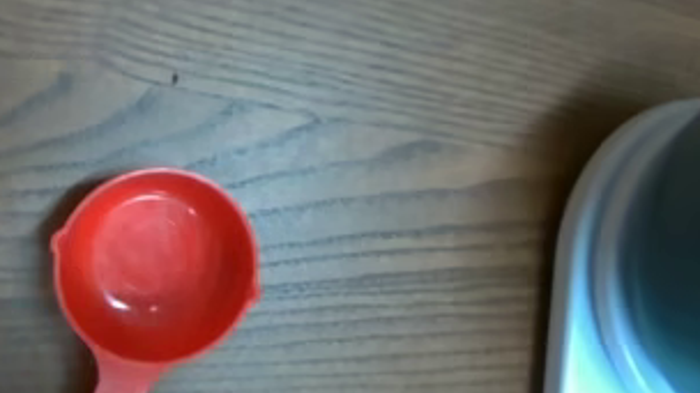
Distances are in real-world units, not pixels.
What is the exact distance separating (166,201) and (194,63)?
55 mm

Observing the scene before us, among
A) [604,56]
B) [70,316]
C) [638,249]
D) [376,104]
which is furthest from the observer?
[604,56]

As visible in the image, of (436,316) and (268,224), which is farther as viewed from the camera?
(436,316)

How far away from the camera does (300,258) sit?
0.287 m

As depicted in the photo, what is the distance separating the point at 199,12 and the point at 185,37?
0.036 ft

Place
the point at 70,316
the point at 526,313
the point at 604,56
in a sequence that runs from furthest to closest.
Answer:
the point at 604,56 > the point at 526,313 > the point at 70,316

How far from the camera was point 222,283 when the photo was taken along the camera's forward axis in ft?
0.831

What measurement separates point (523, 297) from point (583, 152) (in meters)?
0.071

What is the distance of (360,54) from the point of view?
0.300 m

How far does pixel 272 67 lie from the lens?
286mm

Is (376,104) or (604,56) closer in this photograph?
(376,104)

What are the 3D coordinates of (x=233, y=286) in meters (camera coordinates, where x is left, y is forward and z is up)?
(0.039, 0.250, -0.030)

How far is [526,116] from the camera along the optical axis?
1.083 ft

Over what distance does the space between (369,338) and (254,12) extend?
13.4cm

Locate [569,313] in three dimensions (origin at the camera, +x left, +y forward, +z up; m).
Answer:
(-0.089, 0.308, -0.048)

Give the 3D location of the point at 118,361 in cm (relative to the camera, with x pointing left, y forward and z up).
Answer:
(7.4, 23.3, -5.3)

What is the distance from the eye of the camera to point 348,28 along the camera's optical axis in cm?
29.9

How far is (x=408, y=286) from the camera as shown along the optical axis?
0.304 meters

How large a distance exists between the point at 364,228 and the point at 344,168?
0.025 metres

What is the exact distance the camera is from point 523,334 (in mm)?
325

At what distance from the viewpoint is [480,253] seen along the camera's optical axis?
1.043 feet

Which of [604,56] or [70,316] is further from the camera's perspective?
[604,56]

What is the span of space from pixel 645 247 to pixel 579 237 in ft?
0.123
